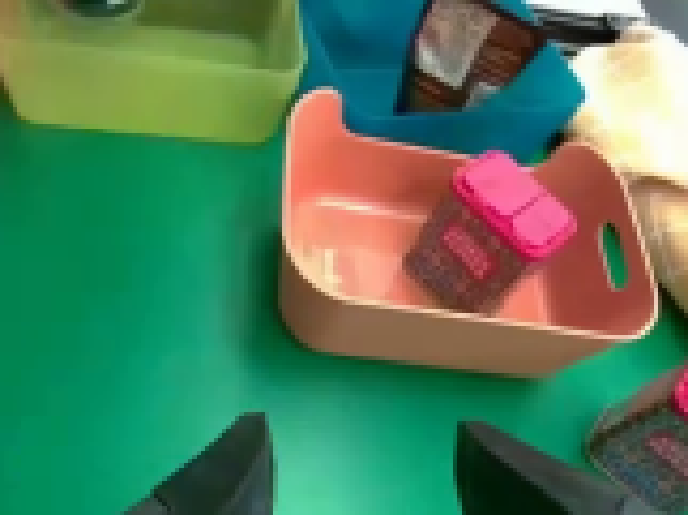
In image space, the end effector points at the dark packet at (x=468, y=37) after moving up.
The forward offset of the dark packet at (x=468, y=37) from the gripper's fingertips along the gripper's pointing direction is 14.1 in.
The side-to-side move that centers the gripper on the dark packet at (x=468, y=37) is 3.7 in to the right.
